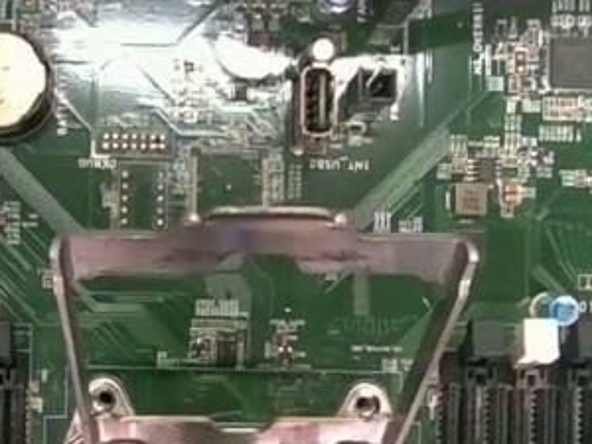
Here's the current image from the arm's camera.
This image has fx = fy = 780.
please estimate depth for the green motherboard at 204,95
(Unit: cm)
17 cm
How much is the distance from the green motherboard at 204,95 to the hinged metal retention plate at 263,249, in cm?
4 cm
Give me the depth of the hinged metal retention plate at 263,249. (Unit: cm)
17 cm
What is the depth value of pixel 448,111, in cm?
18 cm
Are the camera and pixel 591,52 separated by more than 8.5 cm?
yep
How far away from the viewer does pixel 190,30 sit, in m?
0.17 m
